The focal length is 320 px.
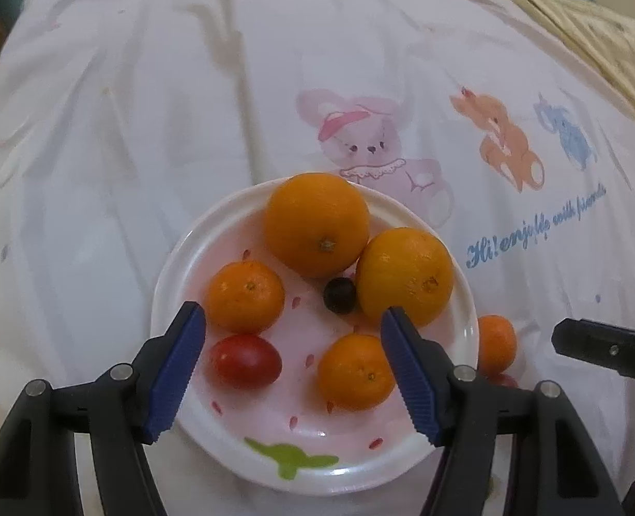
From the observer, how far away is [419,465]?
0.169 m

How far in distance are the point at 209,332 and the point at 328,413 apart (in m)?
0.085

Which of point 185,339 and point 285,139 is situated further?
point 285,139

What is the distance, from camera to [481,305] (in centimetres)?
22.0

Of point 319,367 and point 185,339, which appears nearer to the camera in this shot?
point 185,339

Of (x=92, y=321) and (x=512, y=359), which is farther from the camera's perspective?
(x=512, y=359)

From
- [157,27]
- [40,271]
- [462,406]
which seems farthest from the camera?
[157,27]

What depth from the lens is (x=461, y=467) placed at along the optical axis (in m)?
0.049

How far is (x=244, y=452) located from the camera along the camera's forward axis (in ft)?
0.453

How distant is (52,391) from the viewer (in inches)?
2.37

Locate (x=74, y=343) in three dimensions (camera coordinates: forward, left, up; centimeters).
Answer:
(13.6, 13.4, -5.2)

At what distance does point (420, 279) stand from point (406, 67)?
0.258m

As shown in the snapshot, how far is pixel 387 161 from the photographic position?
248 mm

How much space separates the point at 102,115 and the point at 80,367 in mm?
198

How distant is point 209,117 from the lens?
22.5 centimetres

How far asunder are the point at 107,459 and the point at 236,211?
0.542 ft

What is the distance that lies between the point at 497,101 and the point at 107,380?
429 mm

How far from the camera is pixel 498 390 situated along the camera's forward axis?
0.245 ft

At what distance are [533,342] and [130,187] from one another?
325 mm

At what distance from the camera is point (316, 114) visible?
0.255 metres

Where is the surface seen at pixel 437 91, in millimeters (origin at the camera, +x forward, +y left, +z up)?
(291, -133, 175)

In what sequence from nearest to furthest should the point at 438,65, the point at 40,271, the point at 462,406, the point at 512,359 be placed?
the point at 462,406
the point at 40,271
the point at 512,359
the point at 438,65

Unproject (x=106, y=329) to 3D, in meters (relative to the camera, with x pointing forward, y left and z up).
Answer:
(0.150, 0.119, -0.044)
